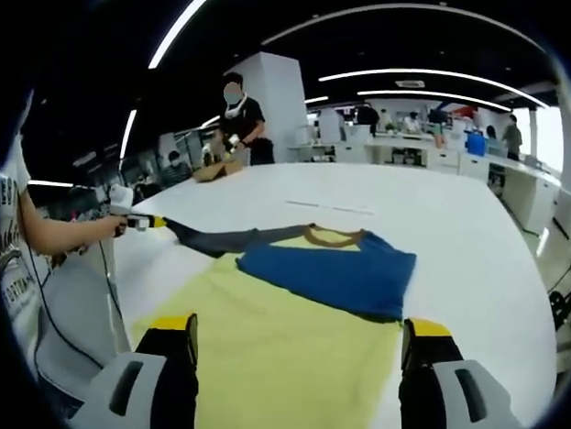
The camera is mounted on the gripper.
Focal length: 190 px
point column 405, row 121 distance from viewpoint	4.31 m
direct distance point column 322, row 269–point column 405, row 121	5.89 m
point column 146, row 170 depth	4.22 m
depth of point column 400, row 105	4.39 m
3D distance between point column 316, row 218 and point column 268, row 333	0.33 m
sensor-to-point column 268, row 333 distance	0.20 m
